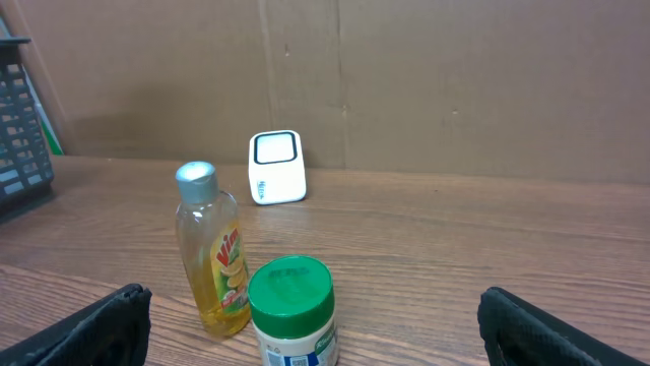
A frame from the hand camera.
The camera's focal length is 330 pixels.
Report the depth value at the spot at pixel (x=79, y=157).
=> Estimated at 86.3 cm.
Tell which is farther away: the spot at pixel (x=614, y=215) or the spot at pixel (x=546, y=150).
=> I think the spot at pixel (x=546, y=150).
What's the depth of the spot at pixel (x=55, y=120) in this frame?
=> Maybe 89.1 cm.
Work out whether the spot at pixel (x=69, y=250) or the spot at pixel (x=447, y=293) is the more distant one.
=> Probably the spot at pixel (x=69, y=250).
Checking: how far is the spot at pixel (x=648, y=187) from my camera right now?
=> The spot at pixel (x=648, y=187) sits about 50.0 cm away.
